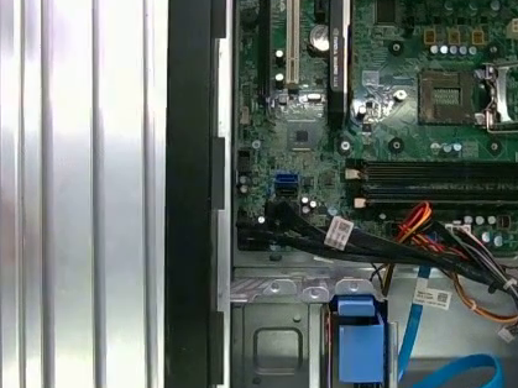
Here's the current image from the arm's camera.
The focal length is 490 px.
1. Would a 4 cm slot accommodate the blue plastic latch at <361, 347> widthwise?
yes
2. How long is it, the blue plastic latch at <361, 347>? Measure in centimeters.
4.1 cm
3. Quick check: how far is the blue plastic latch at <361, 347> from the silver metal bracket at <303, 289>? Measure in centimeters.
3.8 cm
